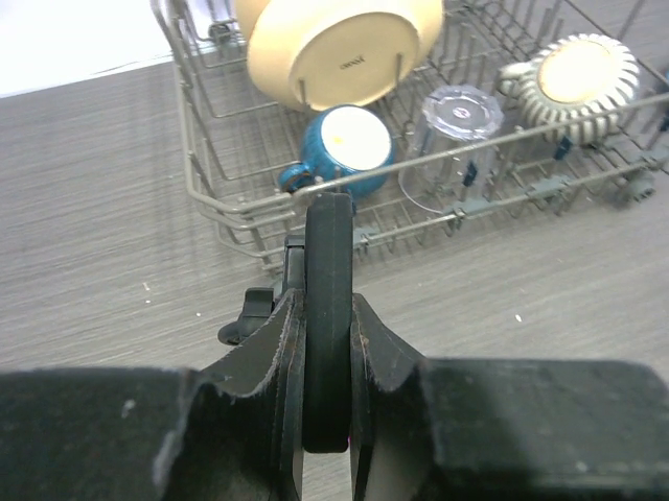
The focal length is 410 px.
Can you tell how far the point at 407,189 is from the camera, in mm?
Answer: 406 millimetres.
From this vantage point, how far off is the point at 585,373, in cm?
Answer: 3.5 centimetres.
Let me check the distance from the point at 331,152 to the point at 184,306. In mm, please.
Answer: 209 millimetres.
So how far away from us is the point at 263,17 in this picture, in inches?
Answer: 13.6 inches.
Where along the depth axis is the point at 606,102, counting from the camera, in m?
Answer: 0.358 metres.
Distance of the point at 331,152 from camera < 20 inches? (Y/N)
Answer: Y.
